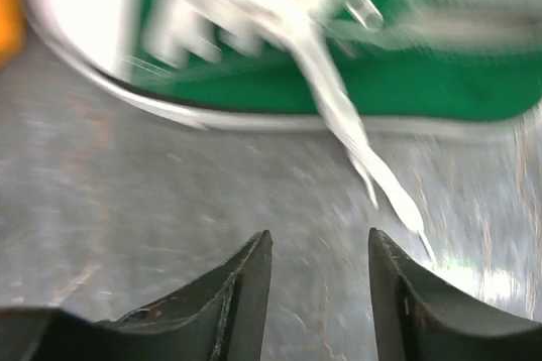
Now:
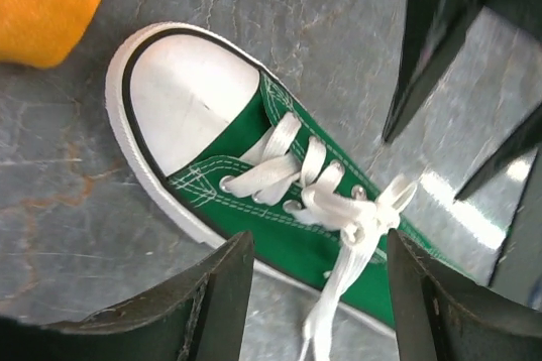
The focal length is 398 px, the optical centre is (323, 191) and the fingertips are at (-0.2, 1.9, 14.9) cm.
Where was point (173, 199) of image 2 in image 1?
[148, 99]
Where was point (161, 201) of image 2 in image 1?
[144, 106]
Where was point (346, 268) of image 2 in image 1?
[314, 75]
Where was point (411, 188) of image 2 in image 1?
out of view
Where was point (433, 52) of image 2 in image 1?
out of view
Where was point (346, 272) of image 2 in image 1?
[318, 80]
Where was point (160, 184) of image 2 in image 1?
[131, 92]
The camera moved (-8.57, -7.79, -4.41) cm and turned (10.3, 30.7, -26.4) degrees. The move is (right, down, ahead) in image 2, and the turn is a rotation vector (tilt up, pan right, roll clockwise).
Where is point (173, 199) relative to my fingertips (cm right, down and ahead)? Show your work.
Same point in image 1: (148, 99)
Lens distortion: small
Without the rotation = (148, 99) rotated by (-10.3, -30.7, 26.4) degrees = (-110, -11)
Disparity in x = -110 − 173 = -283 px
Pixels from centre = -110 − 323 = -433 px
Depth = (focal length × move right − pixels from centre × move ahead) ÷ disparity = (398 × (-8.57) − (-433) × (-4.41)) ÷ (-283) = (-3410.86 − 1909.53) ÷ (-283) = -5320.39 ÷ (-283) = 18.8 cm
Right of the camera = (x − centre x) × depth ÷ focal length = (173 − 323) × 18.8 ÷ 398 = -7.1 cm
Down from the camera = (y − centre y) × depth ÷ focal length = (199 − 191) × 18.8 ÷ 398 = 0.4 cm
Offset = (right, down, depth) − fingertips = (-7.1, 0.4, 18.8) − (-0.2, 1.9, 14.9) = (-6.9, -1.5, 3.9) cm
Between the fingers? no
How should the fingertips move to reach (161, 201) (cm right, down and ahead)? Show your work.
Same point in image 1: (144, 106)
Lens distortion: small
Without the rotation = (144, 106) rotated by (-10.3, -30.7, 26.4) degrees = (-124, -8)
Disparity in x = -124 − 161 = -285 px
Pixels from centre = -124 − 323 = -447 px
Depth = (focal length × move right − pixels from centre × move ahead) ÷ disparity = (398 × (-8.57) − (-447) × (-4.41)) ÷ (-285) = (-3410.86 − 1971.27) ÷ (-285) = -5382.13 ÷ (-285) = 18.9 cm
Right of the camera = (x − centre x) × depth ÷ focal length = (161 − 323) × 18.9 ÷ 398 = -7.7 cm
Down from the camera = (y − centre y) × depth ÷ focal length = (201 − 191) × 18.9 ÷ 398 = 0.5 cm
Offset = (right, down, depth) − fingertips = (-7.7, 0.5, 18.9) − (-0.2, 1.9, 14.9) = (-7.5, -1.4, 4.0) cm
Between the fingers? no
